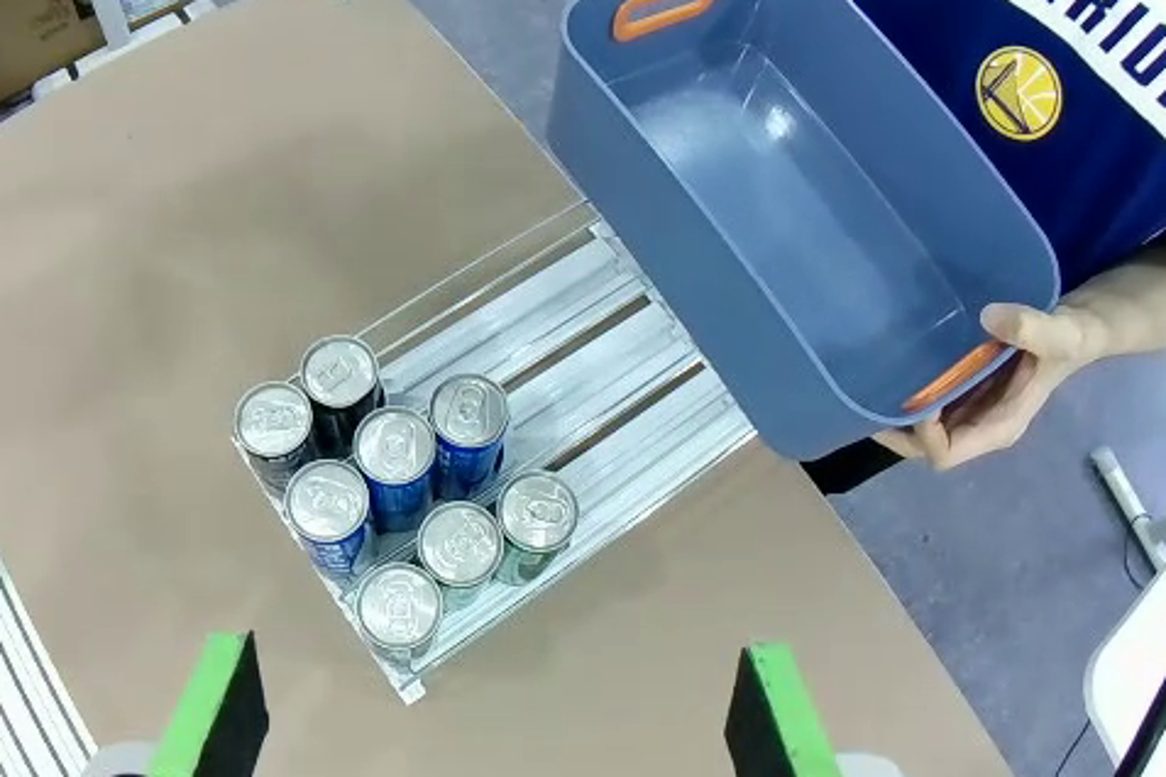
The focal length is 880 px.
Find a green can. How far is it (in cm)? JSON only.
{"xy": [536, 509], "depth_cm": 53.7}
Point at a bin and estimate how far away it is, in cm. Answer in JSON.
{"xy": [817, 221], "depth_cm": 51.8}
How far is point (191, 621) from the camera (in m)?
0.63
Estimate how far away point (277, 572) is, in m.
0.65
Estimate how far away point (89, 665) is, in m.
0.61
